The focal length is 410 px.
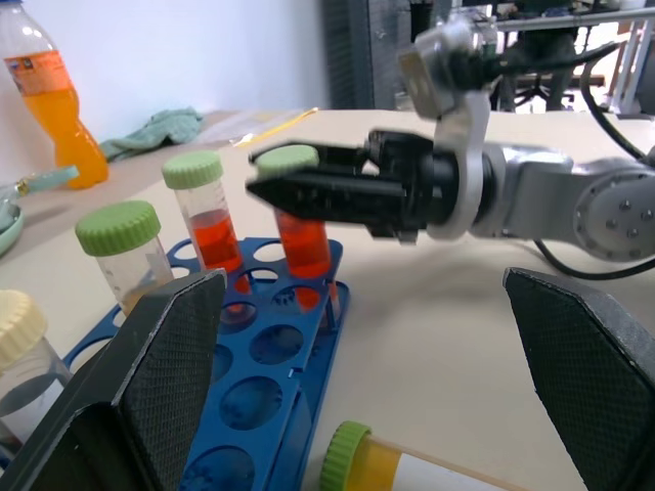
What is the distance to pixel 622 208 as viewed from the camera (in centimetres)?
22.0

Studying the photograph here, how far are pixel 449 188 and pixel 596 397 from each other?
0.164 meters

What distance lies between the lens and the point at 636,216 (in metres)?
0.220

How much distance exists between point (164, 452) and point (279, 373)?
0.116m

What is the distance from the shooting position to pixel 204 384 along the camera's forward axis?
8.5cm

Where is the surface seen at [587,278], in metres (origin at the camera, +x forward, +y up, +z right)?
(0.273, -0.021, 0.177)

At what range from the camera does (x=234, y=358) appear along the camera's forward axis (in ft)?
0.623

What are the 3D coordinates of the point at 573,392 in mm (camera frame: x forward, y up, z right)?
(74, -27, 45)

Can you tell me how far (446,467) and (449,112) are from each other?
0.568 feet

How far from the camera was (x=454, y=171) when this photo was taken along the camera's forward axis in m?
0.219

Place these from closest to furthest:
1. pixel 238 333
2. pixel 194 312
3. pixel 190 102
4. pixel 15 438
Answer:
pixel 194 312 < pixel 15 438 < pixel 238 333 < pixel 190 102

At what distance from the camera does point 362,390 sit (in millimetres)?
221

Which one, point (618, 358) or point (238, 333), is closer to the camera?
point (618, 358)

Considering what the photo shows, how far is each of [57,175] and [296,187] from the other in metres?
0.410

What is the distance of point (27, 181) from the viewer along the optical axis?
0.451 meters

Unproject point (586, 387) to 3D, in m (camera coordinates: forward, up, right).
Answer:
(0.070, -0.024, 0.045)

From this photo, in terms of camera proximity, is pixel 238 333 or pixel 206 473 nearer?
pixel 206 473

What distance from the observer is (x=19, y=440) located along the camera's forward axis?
0.427ft

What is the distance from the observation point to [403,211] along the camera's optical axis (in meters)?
0.213

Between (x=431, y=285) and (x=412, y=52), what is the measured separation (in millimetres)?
156

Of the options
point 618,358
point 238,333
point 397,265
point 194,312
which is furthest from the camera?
point 397,265

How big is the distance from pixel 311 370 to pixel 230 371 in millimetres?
60

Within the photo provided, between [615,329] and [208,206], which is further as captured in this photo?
[208,206]
